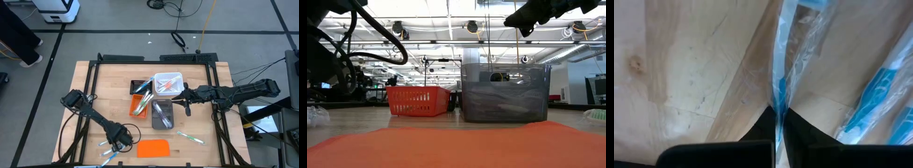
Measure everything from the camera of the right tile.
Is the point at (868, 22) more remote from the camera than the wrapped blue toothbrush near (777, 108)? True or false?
false
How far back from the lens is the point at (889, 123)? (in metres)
That's 0.117 metres.
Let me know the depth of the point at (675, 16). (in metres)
0.070 metres, roughly.
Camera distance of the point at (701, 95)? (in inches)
Maybe 4.2 inches.
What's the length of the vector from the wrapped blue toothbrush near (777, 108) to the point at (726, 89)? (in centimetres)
Looks like 3.6 centimetres.
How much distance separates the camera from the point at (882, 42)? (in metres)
Estimated at 0.077 metres.
